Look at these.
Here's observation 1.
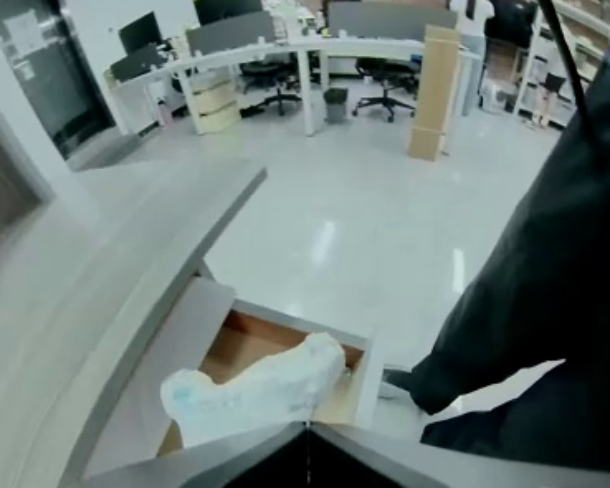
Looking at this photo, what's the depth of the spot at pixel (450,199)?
Looks like 4.4 ft.

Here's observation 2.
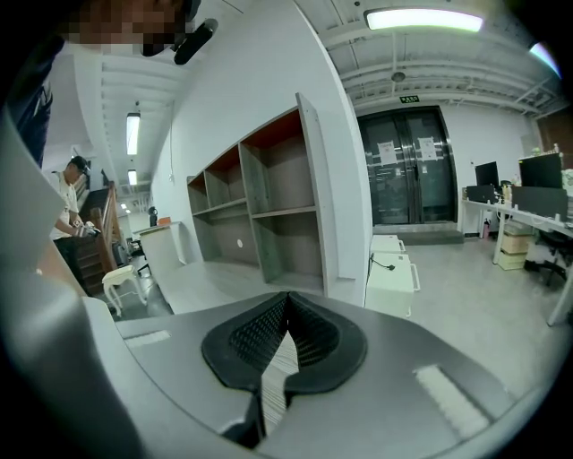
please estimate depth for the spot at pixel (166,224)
Roughly 3.0 ft from the viewpoint.

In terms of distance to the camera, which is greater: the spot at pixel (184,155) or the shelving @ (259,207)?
The spot at pixel (184,155) is farther.

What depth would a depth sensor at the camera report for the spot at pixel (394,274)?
I'd estimate 2.1 ft.

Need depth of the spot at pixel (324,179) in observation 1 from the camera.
It's roughly 5.1 ft from the lens.

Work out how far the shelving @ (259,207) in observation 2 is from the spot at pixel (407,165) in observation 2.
It's about 10.0 ft.

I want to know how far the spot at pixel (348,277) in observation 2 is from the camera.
Depth: 1.5 ft.

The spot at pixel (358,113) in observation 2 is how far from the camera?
Somewhere near 6.8 ft.

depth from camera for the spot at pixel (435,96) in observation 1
4.6 ft, roughly.

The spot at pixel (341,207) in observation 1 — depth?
That's 4.4 ft.

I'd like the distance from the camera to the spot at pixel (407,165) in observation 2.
6.5 ft, roughly.

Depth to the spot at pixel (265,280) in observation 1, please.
3.4 ft, roughly.

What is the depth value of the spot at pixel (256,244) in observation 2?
Around 1.6 ft.

